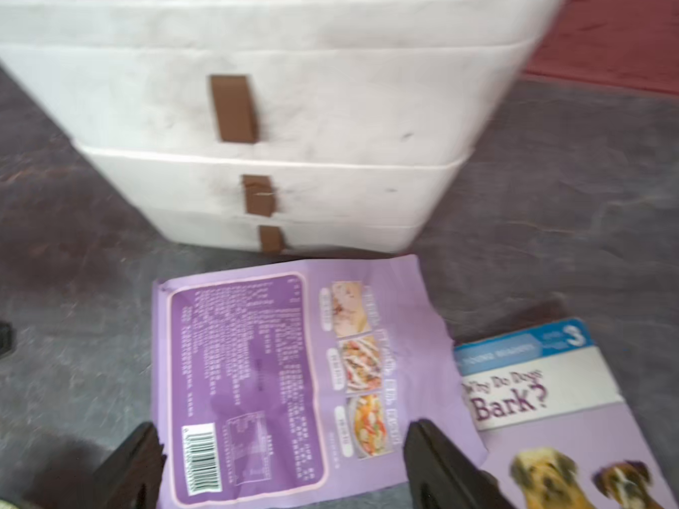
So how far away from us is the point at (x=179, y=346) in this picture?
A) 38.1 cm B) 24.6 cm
B)
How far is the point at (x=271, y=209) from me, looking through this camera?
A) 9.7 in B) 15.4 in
A)
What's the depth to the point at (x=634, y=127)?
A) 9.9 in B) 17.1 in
B)
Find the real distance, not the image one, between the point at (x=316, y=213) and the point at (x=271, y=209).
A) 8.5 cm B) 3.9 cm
B)
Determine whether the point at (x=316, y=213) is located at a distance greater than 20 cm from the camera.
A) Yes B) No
A)
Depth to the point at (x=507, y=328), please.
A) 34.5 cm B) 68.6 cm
A)
